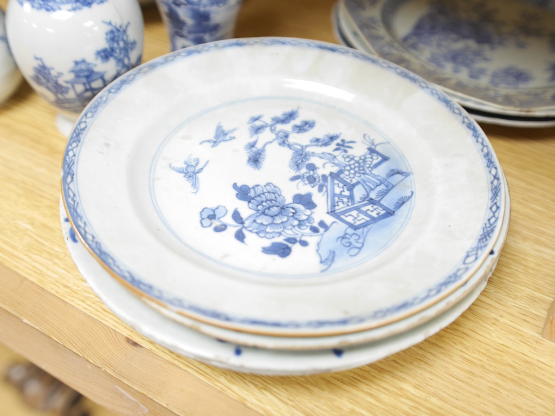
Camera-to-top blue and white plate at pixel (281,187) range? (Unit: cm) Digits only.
41.6
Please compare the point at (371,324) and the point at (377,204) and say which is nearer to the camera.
point at (371,324)
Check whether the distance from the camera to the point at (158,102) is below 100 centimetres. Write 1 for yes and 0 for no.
1
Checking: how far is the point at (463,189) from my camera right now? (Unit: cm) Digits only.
39.4
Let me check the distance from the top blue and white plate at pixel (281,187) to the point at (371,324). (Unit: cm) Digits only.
11.5
